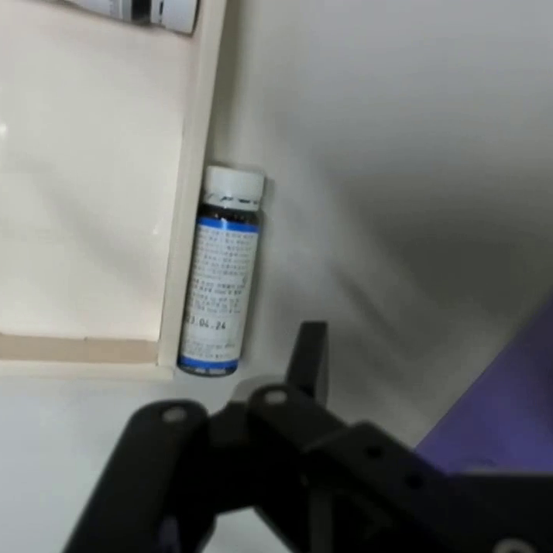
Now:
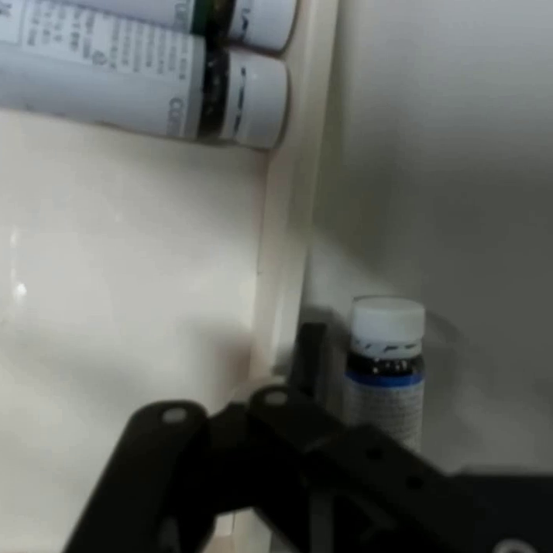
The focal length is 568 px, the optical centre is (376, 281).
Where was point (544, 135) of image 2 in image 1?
[393, 66]
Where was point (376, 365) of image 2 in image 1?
[218, 212]
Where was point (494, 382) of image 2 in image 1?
[334, 265]
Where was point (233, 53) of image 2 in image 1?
out of view
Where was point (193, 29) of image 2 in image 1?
out of view
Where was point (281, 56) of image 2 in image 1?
out of view
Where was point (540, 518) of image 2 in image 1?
on the gripper
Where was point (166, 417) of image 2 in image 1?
on the gripper
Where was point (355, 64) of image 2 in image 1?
out of view
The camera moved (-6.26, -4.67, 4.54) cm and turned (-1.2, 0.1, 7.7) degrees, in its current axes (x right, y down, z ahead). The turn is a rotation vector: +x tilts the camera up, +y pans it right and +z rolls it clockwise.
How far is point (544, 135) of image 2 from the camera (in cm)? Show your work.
Same point in image 1: (393, 66)
Lens distortion: small
Corrected for the turn = (393, 66) rotated by (1.2, -0.1, -7.7) degrees = (362, 52)
Disparity in x = 362 − 544 = -182 px
Pixels from centre = 362 − 376 = -14 px
Depth = (focal length × move right − pixels from centre × move ahead) ÷ disparity = (568 × (-6.26) − (-14) × 4.54) ÷ (-182) = (-3555.68 − (-63.56)) ÷ (-182) = -3492.12 ÷ (-182) = 19.2 cm
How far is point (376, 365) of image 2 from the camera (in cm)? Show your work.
Same point in image 1: (218, 212)
Lens distortion: small
Corrected for the turn = (218, 212) rotated by (1.2, -0.1, -7.7) degrees = (208, 222)
Disparity in x = 208 − 376 = -168 px
Pixels from centre = 208 − 376 = -168 px
Depth = (focal length × move right − pixels from centre × move ahead) ÷ disparity = (568 × (-6.26) − (-168) × 4.54) ÷ (-168) = (-3555.68 − (-762.72)) ÷ (-168) = -2792.96 ÷ (-168) = 16.6 cm
